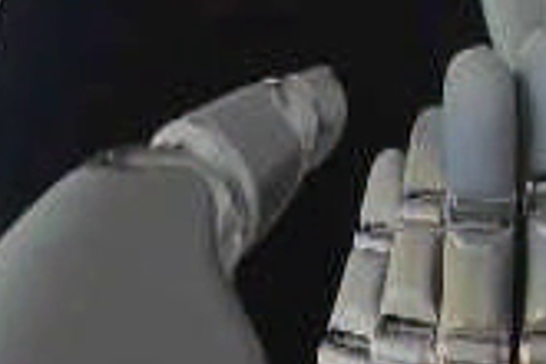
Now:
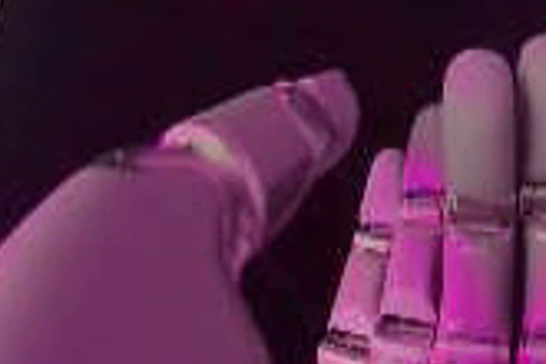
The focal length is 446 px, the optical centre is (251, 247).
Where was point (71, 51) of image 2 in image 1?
[80, 32]
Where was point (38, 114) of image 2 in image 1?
[46, 94]
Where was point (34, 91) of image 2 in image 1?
[43, 71]
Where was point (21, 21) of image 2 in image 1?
[30, 1]
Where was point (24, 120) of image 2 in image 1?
[33, 100]
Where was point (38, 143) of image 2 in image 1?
[46, 123]
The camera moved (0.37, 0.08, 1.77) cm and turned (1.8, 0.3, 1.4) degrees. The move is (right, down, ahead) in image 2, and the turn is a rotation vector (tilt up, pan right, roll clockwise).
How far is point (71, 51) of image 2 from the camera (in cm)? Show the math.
Same point in image 1: (80, 32)
Lens distortion: too large to triangulate
Estimated depth ~ 100.7 cm
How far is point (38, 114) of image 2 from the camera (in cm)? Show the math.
Same point in image 1: (46, 94)
Lens distortion: too large to triangulate
Estimated depth ~ 97.2 cm
